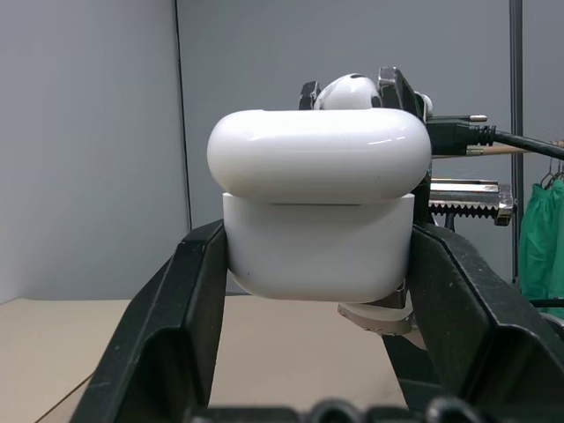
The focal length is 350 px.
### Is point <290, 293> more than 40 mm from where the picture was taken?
Yes.

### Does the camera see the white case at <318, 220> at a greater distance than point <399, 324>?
No.

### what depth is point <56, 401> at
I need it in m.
Close to 0.393 m.

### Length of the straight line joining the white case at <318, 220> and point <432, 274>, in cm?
About 2.9 cm, straight-line.

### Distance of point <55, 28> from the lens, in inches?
It's about 32.8 in away.

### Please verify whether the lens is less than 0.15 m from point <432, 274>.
Yes.

